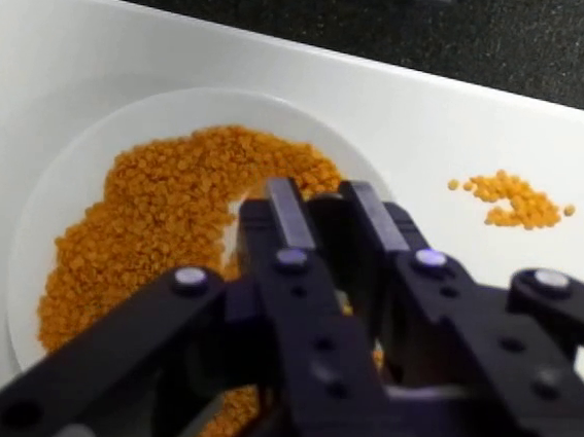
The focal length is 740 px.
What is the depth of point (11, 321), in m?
0.346
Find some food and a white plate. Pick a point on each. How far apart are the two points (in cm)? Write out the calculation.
Food: pixel (162, 217), depth ≈ 33.1 cm
White plate: pixel (171, 114), depth ≈ 33.3 cm
Difference in the image plane ≈ 4.6 cm
Depth difference = 33.3 - 33.1 = 0.2 cm
Distance = sqrt(difference in the image plane^2 + depth difference^2) = sqrt(4.6^2 + 0.2^2) = 4.6 cm
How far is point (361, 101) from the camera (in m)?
0.342
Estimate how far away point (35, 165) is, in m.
0.352
